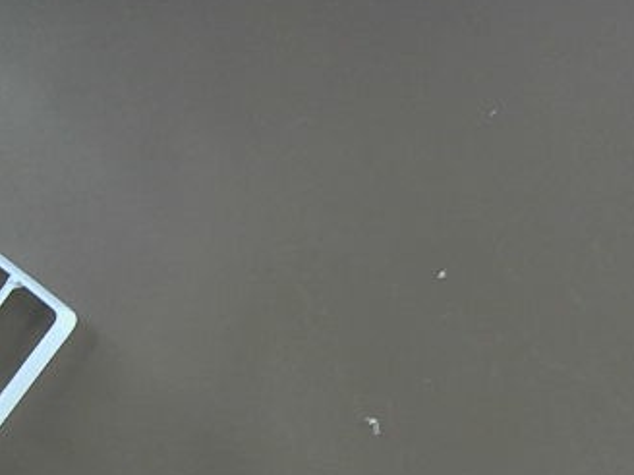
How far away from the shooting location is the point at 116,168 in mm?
388

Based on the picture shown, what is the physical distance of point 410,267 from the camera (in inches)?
14.11

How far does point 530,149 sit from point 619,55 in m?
0.054

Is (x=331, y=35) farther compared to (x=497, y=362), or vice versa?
(x=331, y=35)

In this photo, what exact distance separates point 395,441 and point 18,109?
0.214 meters

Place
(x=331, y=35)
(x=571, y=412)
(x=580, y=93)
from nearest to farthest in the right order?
1. (x=571, y=412)
2. (x=580, y=93)
3. (x=331, y=35)

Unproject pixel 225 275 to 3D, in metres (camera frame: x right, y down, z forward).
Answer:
(-0.037, 0.016, 0.371)

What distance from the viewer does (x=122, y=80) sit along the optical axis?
0.396 meters

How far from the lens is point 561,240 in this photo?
35.0 centimetres

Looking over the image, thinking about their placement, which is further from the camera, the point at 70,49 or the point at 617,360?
the point at 70,49

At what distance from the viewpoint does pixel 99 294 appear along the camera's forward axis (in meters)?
0.378

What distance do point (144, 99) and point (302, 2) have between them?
0.078m

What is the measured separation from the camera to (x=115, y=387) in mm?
369

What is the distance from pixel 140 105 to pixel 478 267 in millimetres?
158

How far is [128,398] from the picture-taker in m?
0.367

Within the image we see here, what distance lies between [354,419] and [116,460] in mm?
97

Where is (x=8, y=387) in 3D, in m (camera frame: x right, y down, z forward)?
(-0.124, 0.061, 0.374)

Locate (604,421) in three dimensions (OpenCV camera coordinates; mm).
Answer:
(110, 71, 333)

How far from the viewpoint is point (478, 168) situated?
0.362 m

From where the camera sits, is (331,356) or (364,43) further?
(364,43)

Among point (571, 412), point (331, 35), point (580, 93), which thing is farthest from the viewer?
point (331, 35)

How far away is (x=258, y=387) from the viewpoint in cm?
35.9
